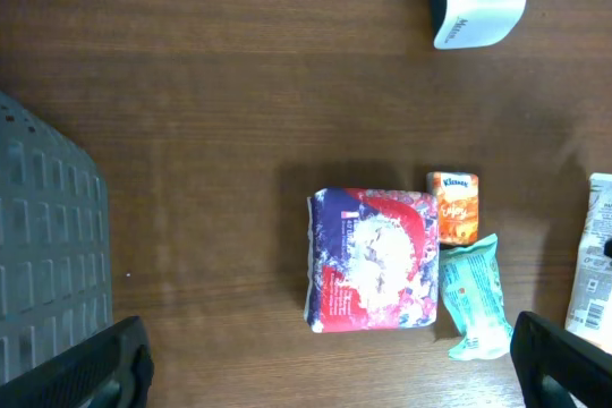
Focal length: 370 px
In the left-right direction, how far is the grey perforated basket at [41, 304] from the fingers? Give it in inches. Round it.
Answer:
Left: 7 inches.
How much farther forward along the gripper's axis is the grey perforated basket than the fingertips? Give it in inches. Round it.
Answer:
About 4 inches.
